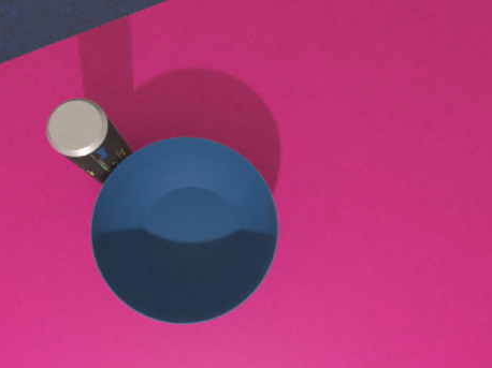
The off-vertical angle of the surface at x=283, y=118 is 90 deg.
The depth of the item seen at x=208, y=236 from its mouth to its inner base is 3.0 inches.
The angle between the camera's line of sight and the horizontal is 77 deg.
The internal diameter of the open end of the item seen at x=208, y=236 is 6.8 inches.
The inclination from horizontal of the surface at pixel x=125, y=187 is 70 deg.
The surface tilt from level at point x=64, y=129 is 0 deg.
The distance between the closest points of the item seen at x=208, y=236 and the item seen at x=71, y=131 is 0.3 inches.
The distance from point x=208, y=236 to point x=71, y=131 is 7.3 inches.
